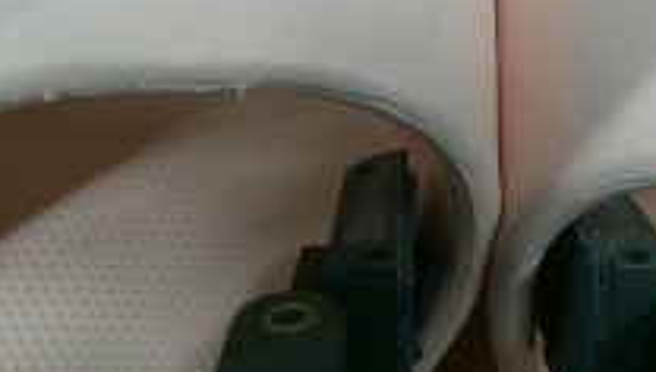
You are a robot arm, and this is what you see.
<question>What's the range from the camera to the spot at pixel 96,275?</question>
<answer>14.3cm</answer>
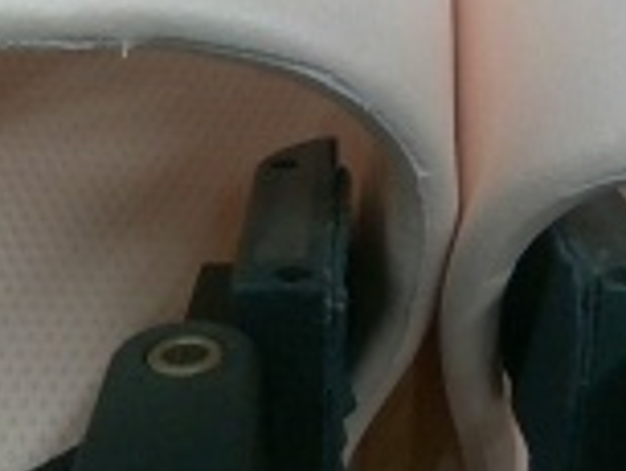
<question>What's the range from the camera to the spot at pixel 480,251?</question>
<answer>9.0cm</answer>
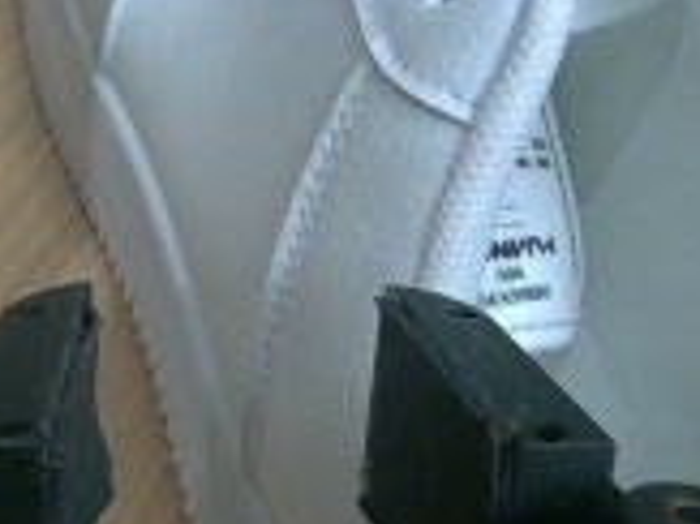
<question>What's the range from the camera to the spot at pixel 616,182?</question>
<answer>17.3cm</answer>
